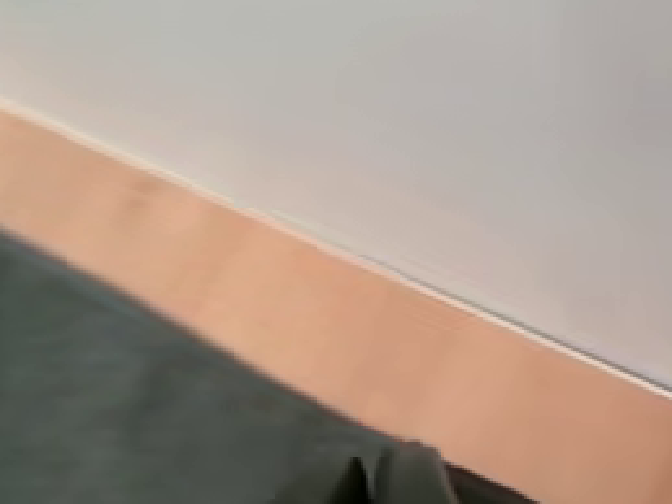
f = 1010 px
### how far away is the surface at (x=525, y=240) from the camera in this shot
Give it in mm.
306

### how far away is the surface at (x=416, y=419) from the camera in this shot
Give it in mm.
295

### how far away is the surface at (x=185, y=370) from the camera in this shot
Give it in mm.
328

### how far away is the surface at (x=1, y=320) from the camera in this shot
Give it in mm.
359

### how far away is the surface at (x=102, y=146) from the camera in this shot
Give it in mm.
384

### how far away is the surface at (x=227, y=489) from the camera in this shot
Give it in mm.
304

